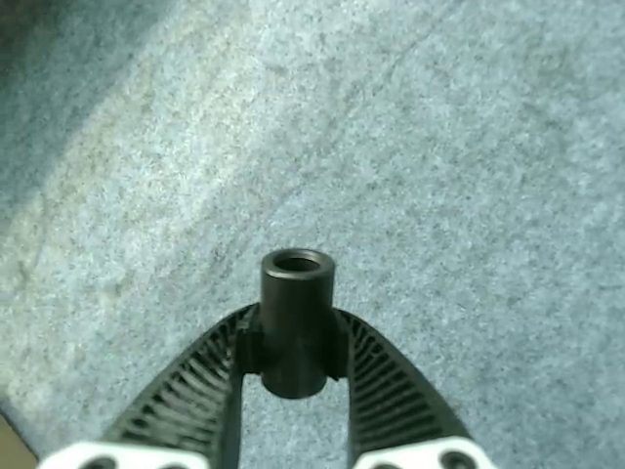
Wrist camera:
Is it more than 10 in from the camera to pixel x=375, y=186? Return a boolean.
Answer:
false
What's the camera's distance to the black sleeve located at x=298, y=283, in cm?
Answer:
10.5 cm
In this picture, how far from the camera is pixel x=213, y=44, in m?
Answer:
0.224 m
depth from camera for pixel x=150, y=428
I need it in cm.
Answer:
8.0 cm
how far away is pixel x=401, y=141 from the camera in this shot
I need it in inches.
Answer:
7.1 in
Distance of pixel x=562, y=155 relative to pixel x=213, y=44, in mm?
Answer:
170 mm
